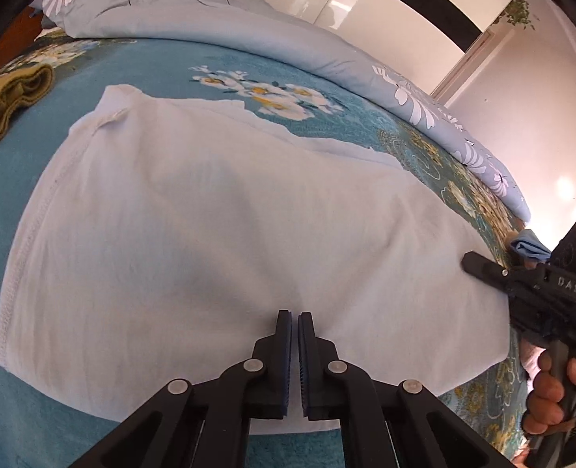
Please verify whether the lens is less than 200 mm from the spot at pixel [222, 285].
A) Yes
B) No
A

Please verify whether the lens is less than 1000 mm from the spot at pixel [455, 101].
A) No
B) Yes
A

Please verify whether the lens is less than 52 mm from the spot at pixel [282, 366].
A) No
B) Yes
A

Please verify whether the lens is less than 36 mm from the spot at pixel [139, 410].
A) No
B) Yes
A

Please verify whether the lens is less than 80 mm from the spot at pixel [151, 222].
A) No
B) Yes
A

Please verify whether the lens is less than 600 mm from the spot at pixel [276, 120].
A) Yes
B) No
A

